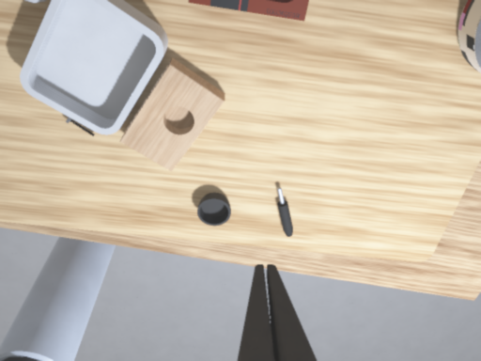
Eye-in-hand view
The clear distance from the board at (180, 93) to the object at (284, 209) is 89 mm.
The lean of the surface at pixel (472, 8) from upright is 0 degrees.
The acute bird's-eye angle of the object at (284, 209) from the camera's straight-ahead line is 13 degrees.
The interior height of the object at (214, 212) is 10 mm.
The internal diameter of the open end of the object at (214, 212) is 27 mm.
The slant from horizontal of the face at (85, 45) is 0 degrees.
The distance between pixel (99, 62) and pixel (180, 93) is 66 mm.
